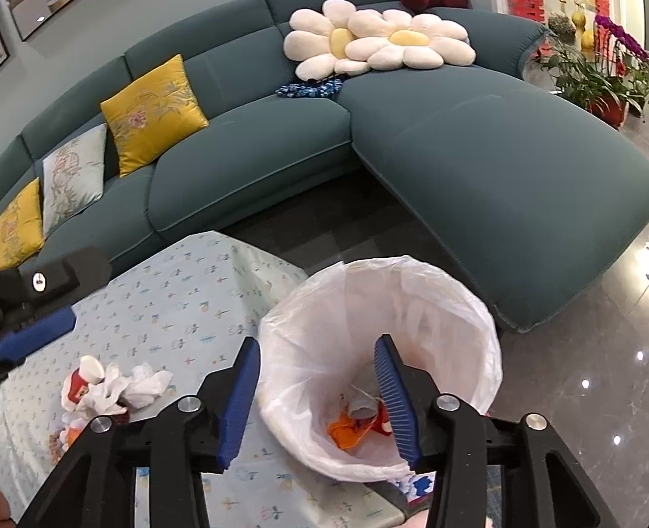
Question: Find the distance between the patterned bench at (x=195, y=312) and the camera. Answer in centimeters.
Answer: 42.4 cm

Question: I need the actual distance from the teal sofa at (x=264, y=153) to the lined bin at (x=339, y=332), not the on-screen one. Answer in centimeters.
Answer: 63.2 cm

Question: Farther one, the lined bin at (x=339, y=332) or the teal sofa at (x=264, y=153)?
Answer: the teal sofa

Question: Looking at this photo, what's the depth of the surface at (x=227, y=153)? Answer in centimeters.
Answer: 86.6 cm

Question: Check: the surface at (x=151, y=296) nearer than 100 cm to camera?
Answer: yes

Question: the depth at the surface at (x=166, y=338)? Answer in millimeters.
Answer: 406 mm

